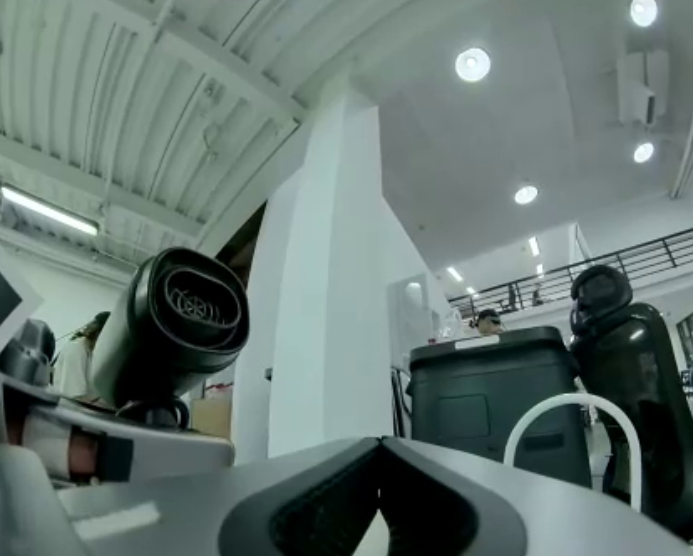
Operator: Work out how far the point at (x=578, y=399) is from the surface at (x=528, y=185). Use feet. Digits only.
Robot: 20.3
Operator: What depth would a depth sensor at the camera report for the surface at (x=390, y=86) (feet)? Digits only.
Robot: 4.2
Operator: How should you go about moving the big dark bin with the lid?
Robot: Support it from both sides and keep it upright
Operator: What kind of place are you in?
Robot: A large indoor workspace with a high ceiling
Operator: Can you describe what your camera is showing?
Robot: Past the dark-tipped gripper at the bottom, the view looks up into a bright indoor space with a white pillar, a black rounded device on the left, a dark lidded bin and a black high-backed seat on the right, and a railing above.
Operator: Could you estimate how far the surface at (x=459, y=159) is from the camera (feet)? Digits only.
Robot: 15.5
